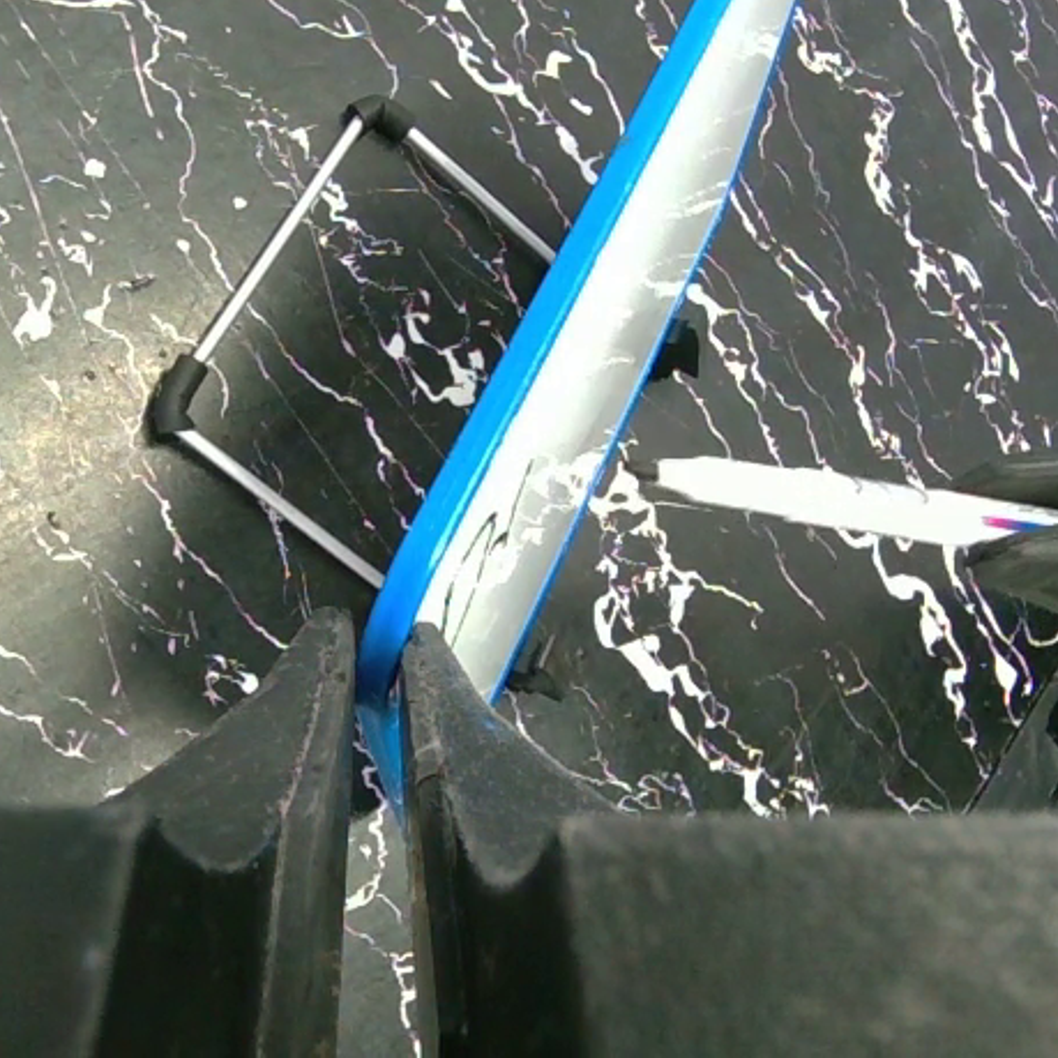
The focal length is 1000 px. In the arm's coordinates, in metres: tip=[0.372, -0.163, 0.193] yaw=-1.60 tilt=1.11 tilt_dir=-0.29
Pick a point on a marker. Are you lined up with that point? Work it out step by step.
Marker: at (826, 499)
Where the gripper would land if lowered straight down: (110, 655)
Error right in the picture ≈ 0.084 m
Error up in the picture ≈ 0.025 m
Picture right, in the arm's axes = (cos(yaw), sin(yaw)) = (cos(-1.60), sin(-1.60)) = (-0.029, -1.000)
Picture up, in the arm's axes = (-sin(yaw), cos(yaw)) = (1.000, -0.029)
Move = error right × picture right + error up × picture up = 0.084 × (-0.029, -1.000) + 0.025 × (1.000, -0.029) = (0.023, -0.085) m
Goal = tip + move = (0.372, -0.163) + (0.023, -0.085) = (0.395, -0.248) m
Length of the move = √(0.023² + (-0.085)²) = 0.088 m
Lined up (within 0.02 m)? 0.088 ≥ 0.02, so no
